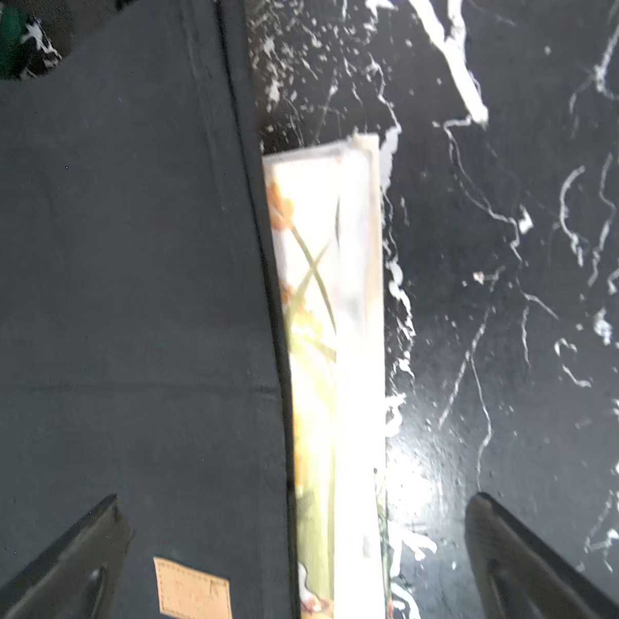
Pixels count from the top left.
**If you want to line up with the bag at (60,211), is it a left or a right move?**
left

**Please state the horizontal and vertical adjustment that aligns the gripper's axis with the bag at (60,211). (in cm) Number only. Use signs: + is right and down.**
-12.8, -5.1

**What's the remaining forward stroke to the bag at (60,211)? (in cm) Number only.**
12.3

